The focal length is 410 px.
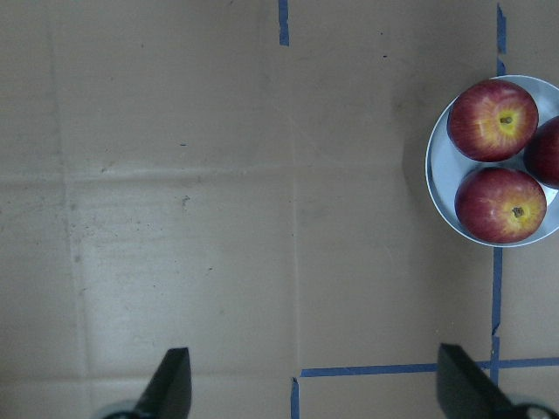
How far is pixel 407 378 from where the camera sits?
0.465 metres

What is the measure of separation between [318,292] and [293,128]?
183 millimetres

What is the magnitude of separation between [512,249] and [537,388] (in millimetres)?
171

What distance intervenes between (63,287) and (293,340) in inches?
10.34

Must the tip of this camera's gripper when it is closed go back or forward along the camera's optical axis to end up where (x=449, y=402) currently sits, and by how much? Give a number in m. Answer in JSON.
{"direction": "back", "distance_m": 0.026}

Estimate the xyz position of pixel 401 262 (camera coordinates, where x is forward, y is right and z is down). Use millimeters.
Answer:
(451, 134, 57)

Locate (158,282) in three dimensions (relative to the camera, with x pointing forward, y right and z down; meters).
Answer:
(0.450, -0.136, 0.079)

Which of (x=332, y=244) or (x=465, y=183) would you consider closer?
(x=465, y=183)

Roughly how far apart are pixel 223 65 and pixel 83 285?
0.284 metres

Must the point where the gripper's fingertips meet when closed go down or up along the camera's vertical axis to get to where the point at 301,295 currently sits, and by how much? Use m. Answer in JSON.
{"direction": "down", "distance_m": 0.037}

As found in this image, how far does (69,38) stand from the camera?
1.385 feet

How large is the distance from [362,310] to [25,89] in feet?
1.430

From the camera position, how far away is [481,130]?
0.369 m

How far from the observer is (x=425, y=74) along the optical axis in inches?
16.93

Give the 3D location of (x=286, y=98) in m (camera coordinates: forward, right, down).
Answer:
(0.431, 0.007, -0.120)

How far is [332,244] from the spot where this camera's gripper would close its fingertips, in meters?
0.292

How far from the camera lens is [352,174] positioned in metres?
0.440

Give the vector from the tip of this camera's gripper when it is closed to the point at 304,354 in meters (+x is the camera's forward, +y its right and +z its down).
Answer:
(0.301, 0.015, 0.106)

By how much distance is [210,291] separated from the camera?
45.2 centimetres

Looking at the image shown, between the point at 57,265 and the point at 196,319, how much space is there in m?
0.164

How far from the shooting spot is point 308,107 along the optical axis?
0.433 metres

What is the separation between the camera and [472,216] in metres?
0.392

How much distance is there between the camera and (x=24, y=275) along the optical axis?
44.7 cm
